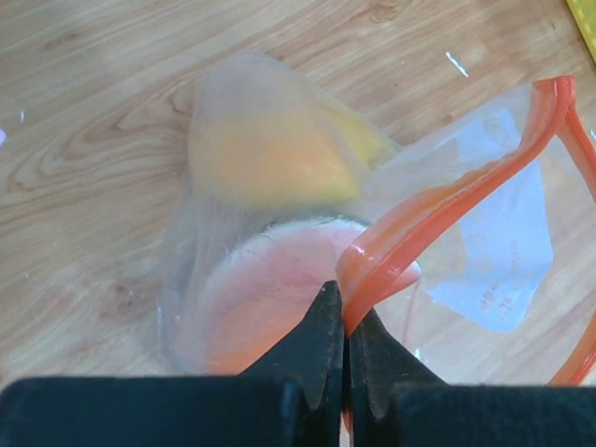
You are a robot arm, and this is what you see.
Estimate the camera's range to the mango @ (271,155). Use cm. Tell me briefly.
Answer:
Relative to the camera, the mango @ (271,155) sits at a depth of 34.9cm.
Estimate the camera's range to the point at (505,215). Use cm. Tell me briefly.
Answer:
Relative to the camera, the point at (505,215) sits at a depth of 38.7cm.
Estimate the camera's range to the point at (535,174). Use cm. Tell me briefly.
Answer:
Relative to the camera, the point at (535,174) sits at a depth of 39.6cm.
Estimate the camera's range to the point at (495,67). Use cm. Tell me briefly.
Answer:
Relative to the camera, the point at (495,67) sits at a depth of 40.3cm.
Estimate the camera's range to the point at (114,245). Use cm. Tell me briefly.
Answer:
Relative to the camera, the point at (114,245) sits at a depth of 33.9cm.
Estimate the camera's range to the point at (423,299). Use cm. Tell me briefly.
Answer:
Relative to the camera, the point at (423,299) sits at a depth of 36.9cm.
